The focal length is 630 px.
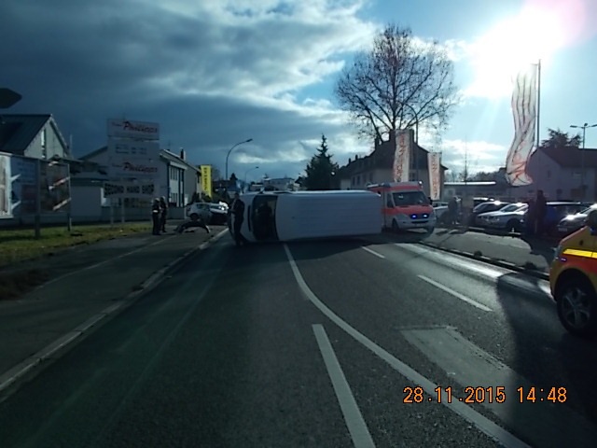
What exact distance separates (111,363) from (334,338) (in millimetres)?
2732

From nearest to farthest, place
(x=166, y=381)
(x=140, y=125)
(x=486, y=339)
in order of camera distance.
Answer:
(x=166, y=381)
(x=486, y=339)
(x=140, y=125)

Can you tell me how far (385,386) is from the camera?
5895 millimetres

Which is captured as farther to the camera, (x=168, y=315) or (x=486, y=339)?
(x=168, y=315)

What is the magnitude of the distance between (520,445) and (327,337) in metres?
3.82

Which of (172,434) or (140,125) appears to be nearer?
(172,434)

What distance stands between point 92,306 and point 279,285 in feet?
12.8

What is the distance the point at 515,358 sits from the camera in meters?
6.85

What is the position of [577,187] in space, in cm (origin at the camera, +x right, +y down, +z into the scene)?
(3194, -421, 7212)

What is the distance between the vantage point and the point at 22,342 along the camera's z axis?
322 inches

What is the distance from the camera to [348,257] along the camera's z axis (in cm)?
1962

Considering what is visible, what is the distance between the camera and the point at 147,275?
49.8 feet

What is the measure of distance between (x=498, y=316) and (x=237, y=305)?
13.9ft

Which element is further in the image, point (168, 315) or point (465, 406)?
point (168, 315)

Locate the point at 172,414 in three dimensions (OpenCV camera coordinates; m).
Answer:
(-1.07, 1.61, 5.33)

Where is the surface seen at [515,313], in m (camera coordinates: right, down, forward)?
(3.33, 1.37, 9.70)

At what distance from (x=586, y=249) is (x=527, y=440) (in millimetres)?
3747

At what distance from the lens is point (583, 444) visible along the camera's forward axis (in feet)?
14.8

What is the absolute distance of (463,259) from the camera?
1869 cm

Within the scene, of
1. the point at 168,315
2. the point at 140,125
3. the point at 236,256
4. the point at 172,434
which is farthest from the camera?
the point at 140,125

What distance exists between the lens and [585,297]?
7.66 m

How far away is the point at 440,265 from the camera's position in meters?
16.9

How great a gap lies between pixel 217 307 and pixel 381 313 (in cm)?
281
